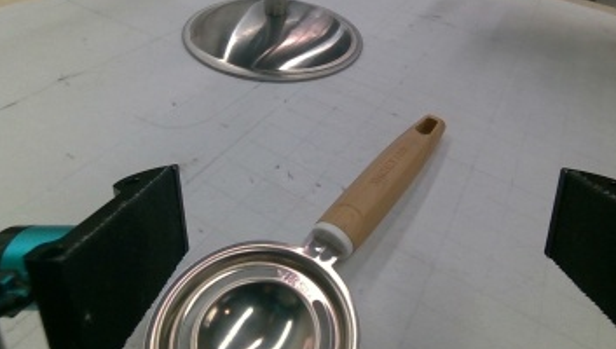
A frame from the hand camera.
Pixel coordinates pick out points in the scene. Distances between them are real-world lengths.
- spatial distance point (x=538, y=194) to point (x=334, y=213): 0.131 metres.
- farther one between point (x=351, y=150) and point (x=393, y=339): Point (x=351, y=150).
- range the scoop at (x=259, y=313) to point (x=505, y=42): 0.348 metres.
